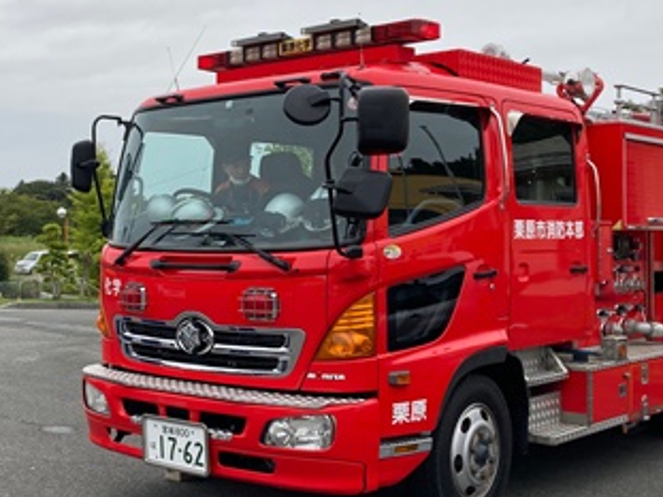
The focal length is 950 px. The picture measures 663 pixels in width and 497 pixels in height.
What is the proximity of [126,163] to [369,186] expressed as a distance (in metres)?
1.77

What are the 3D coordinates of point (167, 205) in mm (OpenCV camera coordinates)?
(-895, -233, 5091)

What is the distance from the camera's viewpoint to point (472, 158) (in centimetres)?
524

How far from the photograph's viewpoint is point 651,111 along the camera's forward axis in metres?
7.37

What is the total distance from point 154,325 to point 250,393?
0.70 meters

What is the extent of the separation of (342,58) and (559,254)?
70.0 inches

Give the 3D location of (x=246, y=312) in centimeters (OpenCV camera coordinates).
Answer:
(-42, 31, 457)

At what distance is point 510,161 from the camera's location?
549cm

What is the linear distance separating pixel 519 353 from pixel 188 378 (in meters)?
1.95

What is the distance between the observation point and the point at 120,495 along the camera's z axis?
5.58 metres

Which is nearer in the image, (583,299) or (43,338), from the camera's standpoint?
(583,299)

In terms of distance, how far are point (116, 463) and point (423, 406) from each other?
2.59 meters

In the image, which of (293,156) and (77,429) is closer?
(293,156)

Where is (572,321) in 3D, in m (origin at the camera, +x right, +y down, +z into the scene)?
(1.47, 0.44, 6.05)

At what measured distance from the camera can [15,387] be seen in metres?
9.67

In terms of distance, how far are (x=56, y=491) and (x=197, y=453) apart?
1455 mm

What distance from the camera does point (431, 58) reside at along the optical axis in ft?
17.9

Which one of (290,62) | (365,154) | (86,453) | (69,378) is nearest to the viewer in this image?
(365,154)

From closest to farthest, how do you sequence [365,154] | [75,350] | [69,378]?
[365,154]
[69,378]
[75,350]

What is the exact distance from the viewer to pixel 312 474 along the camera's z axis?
14.8 feet

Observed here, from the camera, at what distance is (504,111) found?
553cm

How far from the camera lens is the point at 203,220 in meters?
4.85

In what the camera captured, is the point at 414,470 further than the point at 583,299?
No
